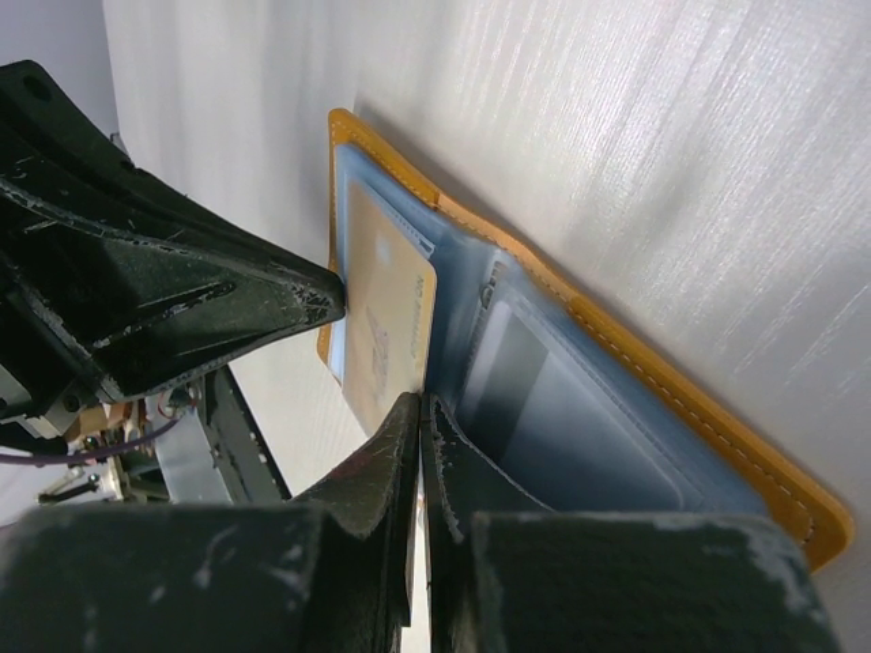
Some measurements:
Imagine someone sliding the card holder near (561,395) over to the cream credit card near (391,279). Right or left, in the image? left
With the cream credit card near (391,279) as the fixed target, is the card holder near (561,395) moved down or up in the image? up
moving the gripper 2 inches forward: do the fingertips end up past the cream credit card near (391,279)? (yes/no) yes
